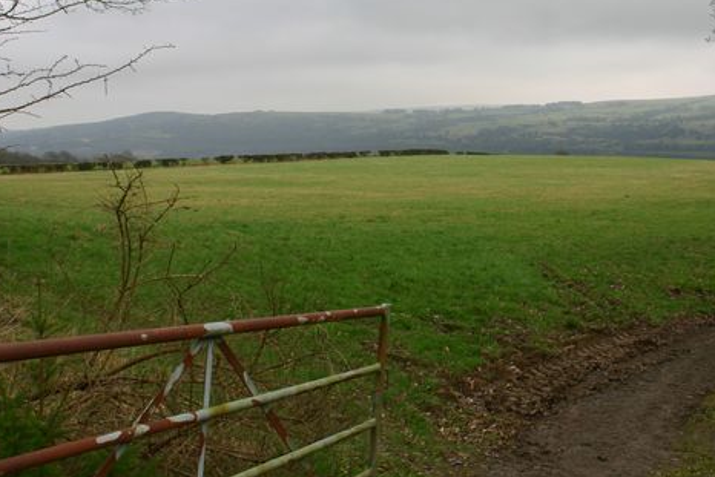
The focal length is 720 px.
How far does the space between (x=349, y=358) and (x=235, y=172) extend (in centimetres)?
5141

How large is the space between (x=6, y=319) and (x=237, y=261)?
7.68 meters

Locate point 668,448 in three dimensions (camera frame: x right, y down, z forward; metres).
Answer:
(3.89, 2.64, 8.83)

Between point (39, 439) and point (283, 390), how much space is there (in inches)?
55.0

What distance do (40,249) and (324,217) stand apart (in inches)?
528

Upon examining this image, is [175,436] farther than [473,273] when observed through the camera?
No

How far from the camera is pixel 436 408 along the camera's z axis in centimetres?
1047

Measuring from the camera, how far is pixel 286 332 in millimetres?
8532

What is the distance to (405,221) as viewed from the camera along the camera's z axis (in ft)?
91.2

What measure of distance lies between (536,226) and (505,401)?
16837mm

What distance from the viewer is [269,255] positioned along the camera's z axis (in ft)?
61.4

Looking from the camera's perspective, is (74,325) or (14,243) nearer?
(74,325)

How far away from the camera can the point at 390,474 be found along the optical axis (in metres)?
7.86

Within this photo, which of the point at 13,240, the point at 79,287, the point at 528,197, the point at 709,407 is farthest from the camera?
the point at 528,197

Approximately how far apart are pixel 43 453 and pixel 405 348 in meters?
9.69

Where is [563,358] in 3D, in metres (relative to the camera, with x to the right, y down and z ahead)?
(3.87, 2.24, 13.28)

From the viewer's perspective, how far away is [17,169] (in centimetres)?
5848

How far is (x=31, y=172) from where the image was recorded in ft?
189

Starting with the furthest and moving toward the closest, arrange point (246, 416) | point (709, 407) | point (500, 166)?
point (500, 166) > point (709, 407) > point (246, 416)

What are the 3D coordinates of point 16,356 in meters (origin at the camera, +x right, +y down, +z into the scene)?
(-1.39, 0.48, 3.24)

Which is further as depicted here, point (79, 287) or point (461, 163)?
point (461, 163)

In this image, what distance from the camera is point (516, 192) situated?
1706 inches

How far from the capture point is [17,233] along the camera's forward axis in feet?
57.2
